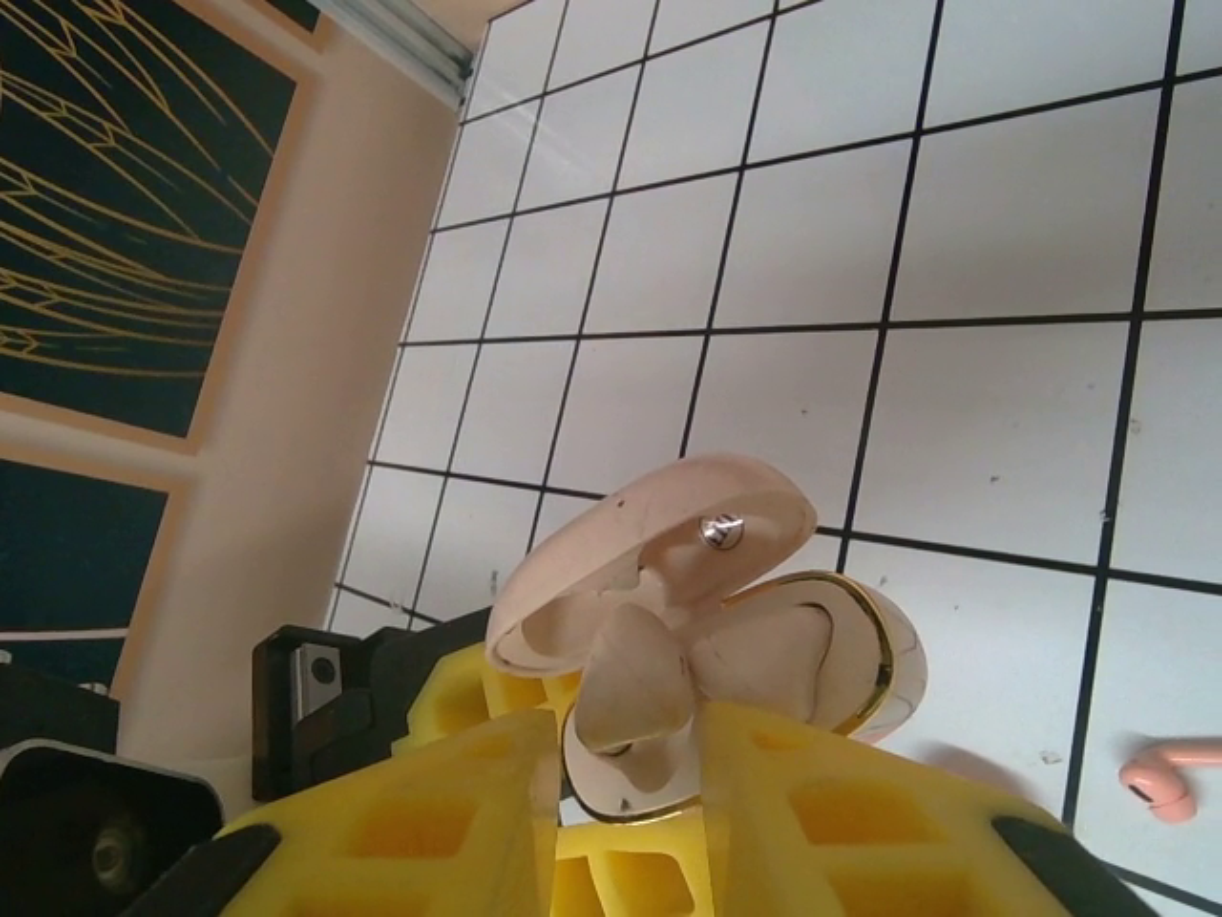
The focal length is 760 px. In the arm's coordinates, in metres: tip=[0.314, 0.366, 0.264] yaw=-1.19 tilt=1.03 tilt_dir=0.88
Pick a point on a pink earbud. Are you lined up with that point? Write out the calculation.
Pink earbud: pixel (1152, 778)
Going straight down, the gripper lands at: (657, 745)
Gap right in the image ≈ 0.027 m
Gap up in the image ≈ -0.006 m
Image right, in the arm's axes = (cos(yaw), sin(yaw)) = (cos(-1.19), sin(-1.19)) = (0.372, -0.928)
Image up, in the arm's axes = (-sin(yaw), cos(yaw)) = (0.928, 0.372)
Move = gap right * image right + gap up * image up = 0.027 * (0.372, -0.928) + (-0.006) * (0.928, 0.372) = (0.004, -0.027) m
Goal = tip + move = (0.314, 0.366) + (0.004, -0.027) = (0.318, 0.339) m
Distance to move = sqrt(0.004^2 + (-0.027)^2) = 0.027 m
Lined up (within 0.02 m)? 0.027 >= 0.02, so no
